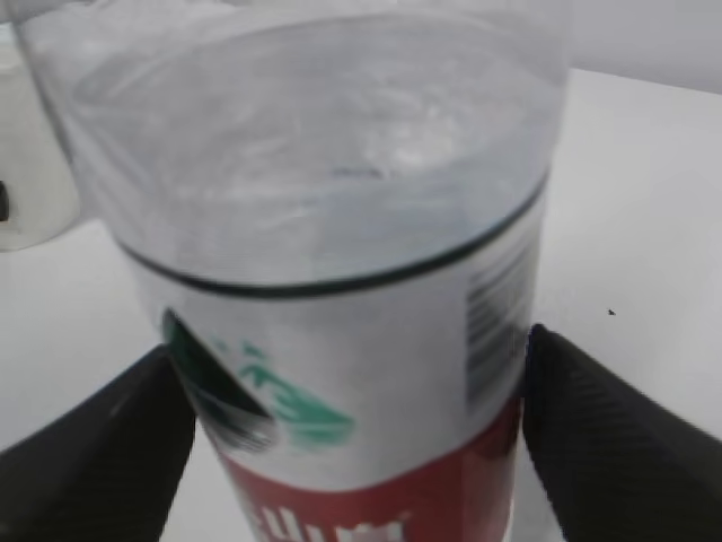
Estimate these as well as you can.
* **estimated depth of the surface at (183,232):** 29.0 centimeters
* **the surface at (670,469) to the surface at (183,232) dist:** 25.9 centimeters
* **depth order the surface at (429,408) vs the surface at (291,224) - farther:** the surface at (291,224)
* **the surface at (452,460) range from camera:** 8.0 centimeters
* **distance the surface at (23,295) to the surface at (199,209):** 9.2 centimeters
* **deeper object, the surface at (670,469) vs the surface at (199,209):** the surface at (199,209)
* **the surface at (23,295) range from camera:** 26.3 centimeters
